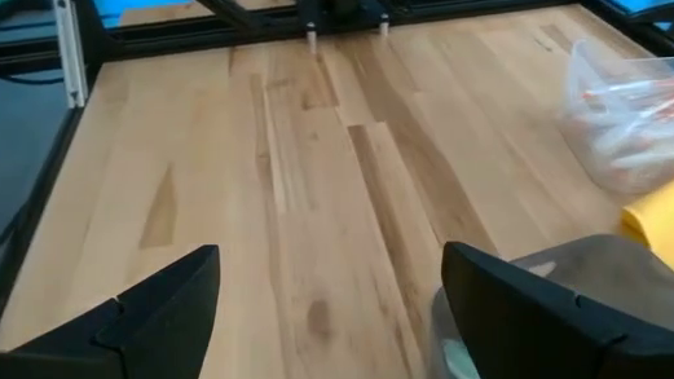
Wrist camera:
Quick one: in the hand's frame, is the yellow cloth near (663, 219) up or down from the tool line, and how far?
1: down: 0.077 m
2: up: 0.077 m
1: down: 0.077 m
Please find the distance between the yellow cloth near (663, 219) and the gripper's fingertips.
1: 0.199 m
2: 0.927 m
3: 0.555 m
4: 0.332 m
4: 0.332 m
